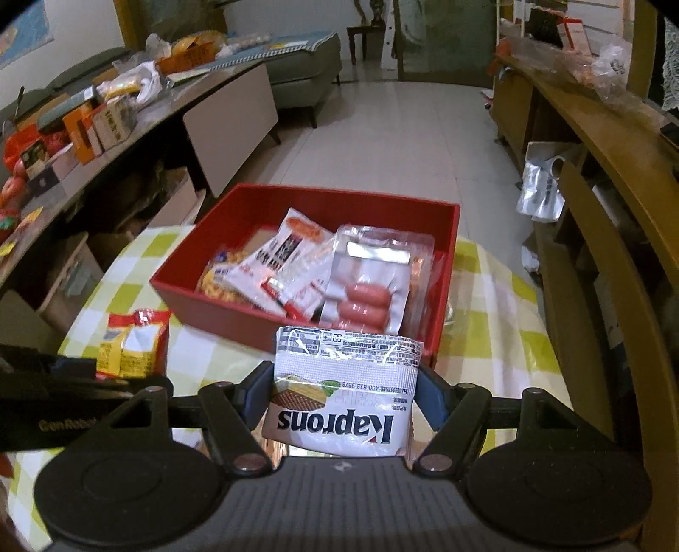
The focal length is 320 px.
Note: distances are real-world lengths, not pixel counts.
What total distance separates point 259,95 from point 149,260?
0.865 meters

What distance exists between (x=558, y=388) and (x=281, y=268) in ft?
1.025

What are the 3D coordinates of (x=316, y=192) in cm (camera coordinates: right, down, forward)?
(-3.1, -12.1, 35.8)

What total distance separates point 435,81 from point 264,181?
1650 millimetres

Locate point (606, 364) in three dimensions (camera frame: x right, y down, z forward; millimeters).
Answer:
(423, 111, 366)

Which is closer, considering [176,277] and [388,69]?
[176,277]

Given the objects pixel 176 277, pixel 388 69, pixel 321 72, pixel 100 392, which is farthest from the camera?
pixel 388 69

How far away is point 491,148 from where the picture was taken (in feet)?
3.515

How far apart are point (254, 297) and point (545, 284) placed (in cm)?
49.5

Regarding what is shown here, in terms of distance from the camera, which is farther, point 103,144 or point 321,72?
point 321,72

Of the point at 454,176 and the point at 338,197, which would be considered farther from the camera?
the point at 454,176

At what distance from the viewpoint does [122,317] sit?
6.97 inches

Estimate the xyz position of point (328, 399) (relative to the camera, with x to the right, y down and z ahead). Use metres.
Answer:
(-0.005, 0.041, 0.119)

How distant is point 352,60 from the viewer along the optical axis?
7.975 ft

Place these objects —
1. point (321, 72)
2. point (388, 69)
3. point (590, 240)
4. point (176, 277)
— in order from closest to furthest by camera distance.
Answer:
point (176, 277) → point (590, 240) → point (321, 72) → point (388, 69)

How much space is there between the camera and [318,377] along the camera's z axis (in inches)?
4.87

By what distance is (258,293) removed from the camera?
0.994 feet

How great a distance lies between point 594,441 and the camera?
0.165 ft

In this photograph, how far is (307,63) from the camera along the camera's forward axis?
1.036 m

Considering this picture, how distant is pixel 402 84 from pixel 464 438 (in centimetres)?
225.3

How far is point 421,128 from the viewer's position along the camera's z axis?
121.8 cm

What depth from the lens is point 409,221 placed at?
0.342m

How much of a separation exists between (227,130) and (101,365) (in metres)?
0.875
